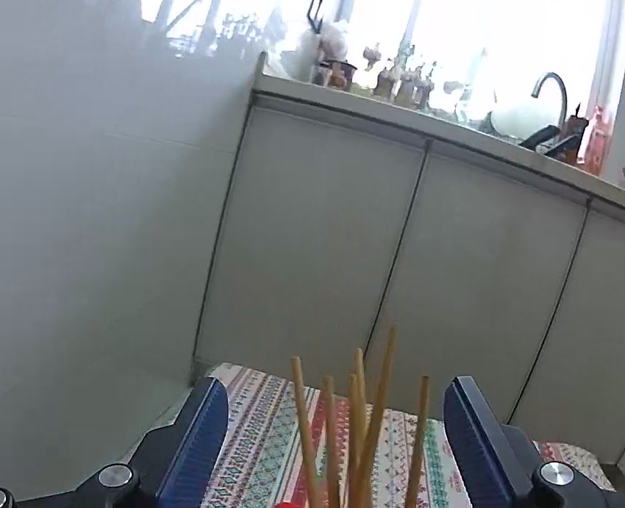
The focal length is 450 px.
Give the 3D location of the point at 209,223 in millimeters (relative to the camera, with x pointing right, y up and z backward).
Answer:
(-222, 67, -961)

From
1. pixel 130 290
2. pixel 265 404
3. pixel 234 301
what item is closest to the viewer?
pixel 265 404

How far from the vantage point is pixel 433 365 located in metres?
1.002

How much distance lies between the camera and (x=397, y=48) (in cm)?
152.4

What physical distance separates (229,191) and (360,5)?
106.7 cm

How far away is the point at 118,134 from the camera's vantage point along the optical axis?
1.729ft

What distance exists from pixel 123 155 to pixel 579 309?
39.23 inches

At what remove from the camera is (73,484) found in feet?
1.904

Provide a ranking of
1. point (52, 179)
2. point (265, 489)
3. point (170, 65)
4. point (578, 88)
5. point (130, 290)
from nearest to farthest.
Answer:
point (265, 489), point (52, 179), point (170, 65), point (130, 290), point (578, 88)

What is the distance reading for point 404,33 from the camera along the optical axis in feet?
5.133

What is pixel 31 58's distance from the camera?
332 millimetres

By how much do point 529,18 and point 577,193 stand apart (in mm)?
1027

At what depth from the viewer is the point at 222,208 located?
3.323 ft

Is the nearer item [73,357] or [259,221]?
[73,357]

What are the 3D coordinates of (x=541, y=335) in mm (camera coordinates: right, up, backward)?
(539, -190, -956)

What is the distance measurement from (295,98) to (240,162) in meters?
0.190

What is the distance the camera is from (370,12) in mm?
1571

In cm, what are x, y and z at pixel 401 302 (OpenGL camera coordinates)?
(19.9, -10.8, -99.1)

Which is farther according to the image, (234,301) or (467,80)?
(467,80)

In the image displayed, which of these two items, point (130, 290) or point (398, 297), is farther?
point (398, 297)

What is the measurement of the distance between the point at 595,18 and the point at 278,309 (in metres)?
1.725

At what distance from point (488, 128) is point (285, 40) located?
0.731 metres

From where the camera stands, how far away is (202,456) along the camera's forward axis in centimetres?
9.3
